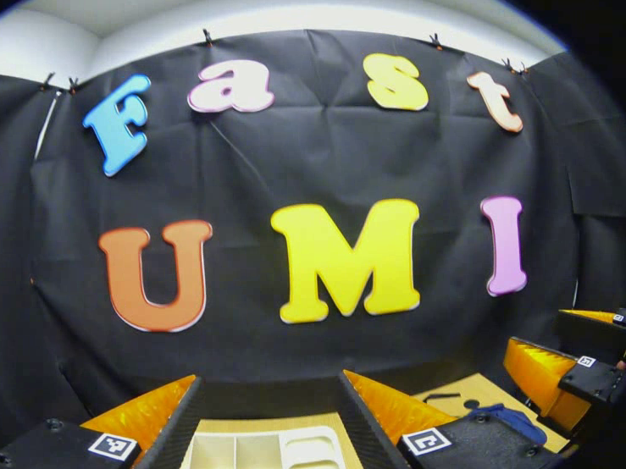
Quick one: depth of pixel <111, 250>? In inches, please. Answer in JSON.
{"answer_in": 20.8}
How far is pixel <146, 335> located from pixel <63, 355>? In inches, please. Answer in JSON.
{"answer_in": 13.5}
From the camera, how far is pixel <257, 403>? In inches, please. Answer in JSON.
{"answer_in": 21.6}
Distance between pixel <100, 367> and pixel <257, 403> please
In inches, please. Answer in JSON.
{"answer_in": 18.7}
